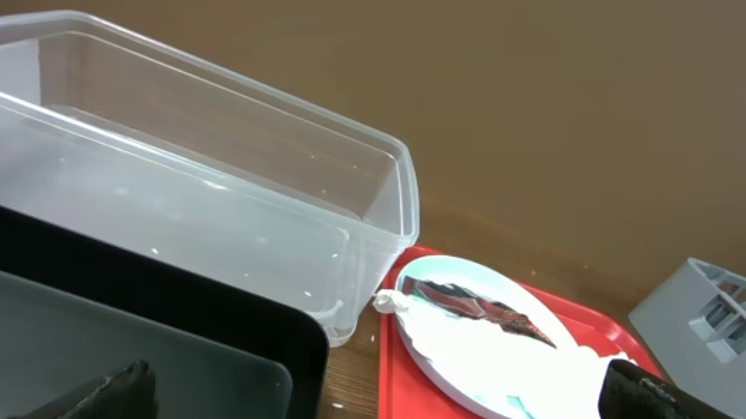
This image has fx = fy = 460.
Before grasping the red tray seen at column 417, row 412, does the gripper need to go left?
no
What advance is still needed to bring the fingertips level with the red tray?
approximately 0.152 metres
